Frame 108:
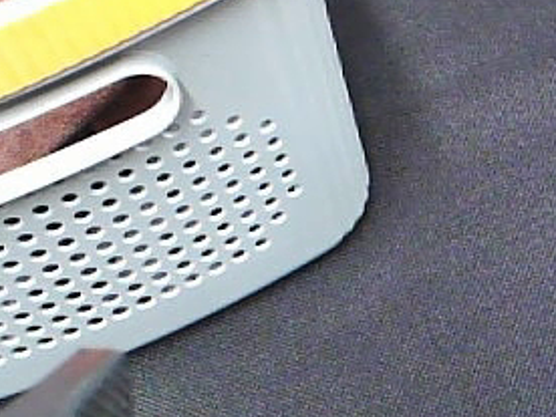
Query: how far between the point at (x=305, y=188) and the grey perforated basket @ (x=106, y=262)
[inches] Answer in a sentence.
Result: I get 3.2 inches.
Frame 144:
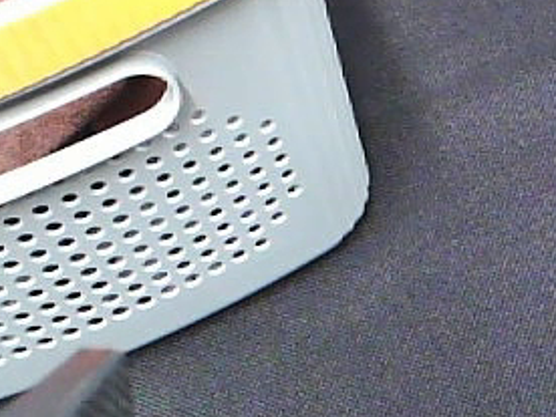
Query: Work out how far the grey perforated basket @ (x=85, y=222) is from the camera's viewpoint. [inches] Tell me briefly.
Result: Close to 14.4 inches.
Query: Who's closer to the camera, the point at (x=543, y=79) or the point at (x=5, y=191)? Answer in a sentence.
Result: The point at (x=5, y=191) is in front.
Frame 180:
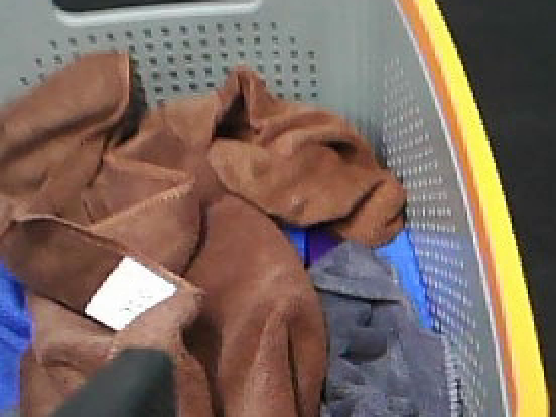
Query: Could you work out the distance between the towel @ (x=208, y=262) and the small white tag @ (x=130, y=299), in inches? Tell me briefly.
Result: About 2.8 inches apart.
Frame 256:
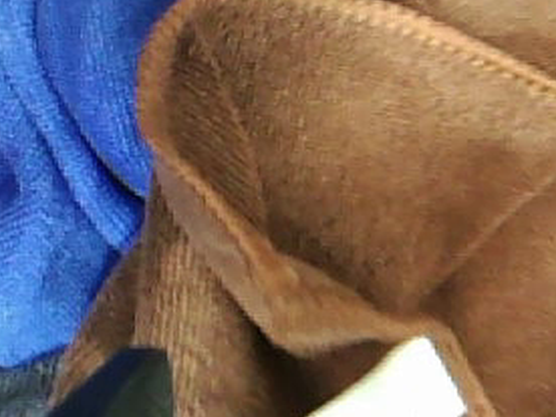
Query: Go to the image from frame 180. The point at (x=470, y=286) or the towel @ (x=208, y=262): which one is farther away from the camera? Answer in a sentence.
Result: The towel @ (x=208, y=262) is the farther one.
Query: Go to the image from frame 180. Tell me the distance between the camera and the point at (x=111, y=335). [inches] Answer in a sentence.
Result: The camera is 16.0 inches from the point at (x=111, y=335).
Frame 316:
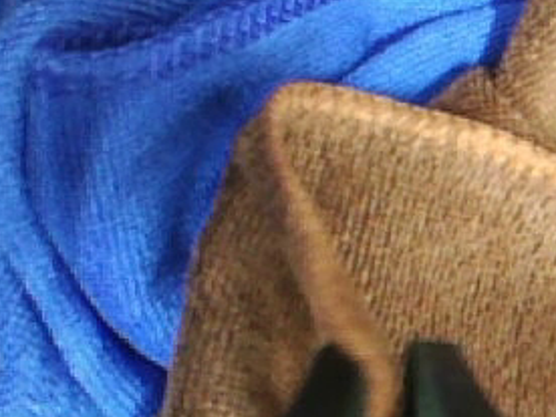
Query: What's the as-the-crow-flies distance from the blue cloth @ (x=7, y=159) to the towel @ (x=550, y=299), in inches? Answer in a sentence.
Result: The distance is about 3.2 inches.
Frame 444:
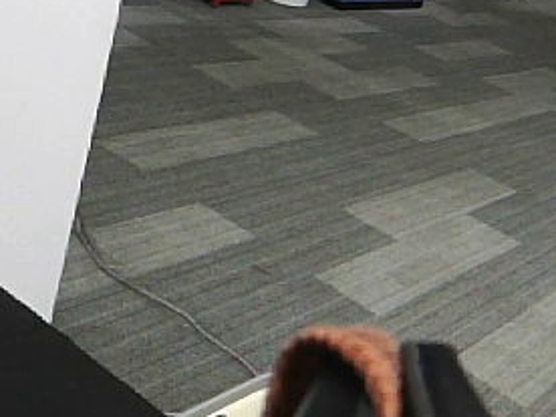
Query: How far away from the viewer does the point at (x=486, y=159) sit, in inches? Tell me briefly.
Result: Depth: 160.6 inches.
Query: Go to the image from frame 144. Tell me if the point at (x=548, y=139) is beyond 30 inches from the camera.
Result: No.
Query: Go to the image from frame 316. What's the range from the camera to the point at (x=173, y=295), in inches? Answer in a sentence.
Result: I'd estimate 5.7 inches.
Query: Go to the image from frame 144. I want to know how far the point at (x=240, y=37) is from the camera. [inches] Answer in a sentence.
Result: I'd say 12.9 inches.
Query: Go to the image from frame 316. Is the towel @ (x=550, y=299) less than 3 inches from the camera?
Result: No.
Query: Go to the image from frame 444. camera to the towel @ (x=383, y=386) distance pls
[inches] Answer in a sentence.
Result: That's 4.1 inches.
